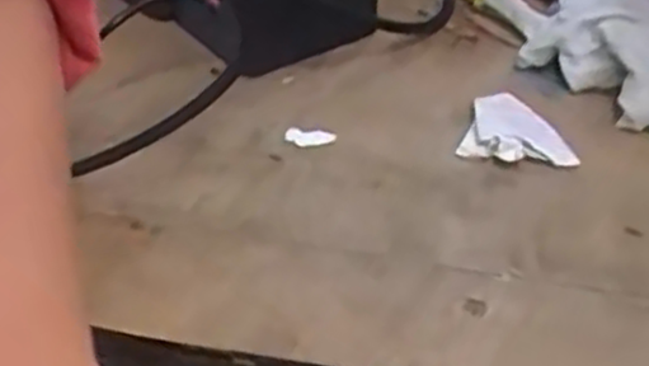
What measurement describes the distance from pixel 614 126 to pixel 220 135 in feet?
0.532

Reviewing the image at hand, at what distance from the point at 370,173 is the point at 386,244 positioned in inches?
1.97

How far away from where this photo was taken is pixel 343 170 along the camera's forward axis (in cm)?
38.0

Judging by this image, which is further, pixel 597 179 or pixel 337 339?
pixel 597 179

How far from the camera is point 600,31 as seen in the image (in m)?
0.402

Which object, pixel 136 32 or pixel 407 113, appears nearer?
pixel 407 113

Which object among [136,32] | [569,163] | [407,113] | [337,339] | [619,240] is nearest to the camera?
[337,339]

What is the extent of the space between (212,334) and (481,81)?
179mm

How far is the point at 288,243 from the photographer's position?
342 mm

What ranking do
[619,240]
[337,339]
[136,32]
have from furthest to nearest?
[136,32], [619,240], [337,339]

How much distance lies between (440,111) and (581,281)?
11.7 cm

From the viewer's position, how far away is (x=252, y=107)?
41.7cm

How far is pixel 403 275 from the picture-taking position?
0.324 metres

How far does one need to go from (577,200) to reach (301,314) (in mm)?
112

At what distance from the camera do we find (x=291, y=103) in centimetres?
41.9

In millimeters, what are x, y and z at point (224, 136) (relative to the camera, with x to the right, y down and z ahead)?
(-42, -20, 403)

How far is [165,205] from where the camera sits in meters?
0.361

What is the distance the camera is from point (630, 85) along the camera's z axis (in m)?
0.382

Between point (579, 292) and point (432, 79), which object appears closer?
point (579, 292)

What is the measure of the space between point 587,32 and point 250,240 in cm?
17.2

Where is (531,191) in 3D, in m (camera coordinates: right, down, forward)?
(0.078, 0.003, 0.364)

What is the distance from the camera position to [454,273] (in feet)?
1.074

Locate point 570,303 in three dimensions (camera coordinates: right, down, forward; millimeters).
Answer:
(81, 39, 317)
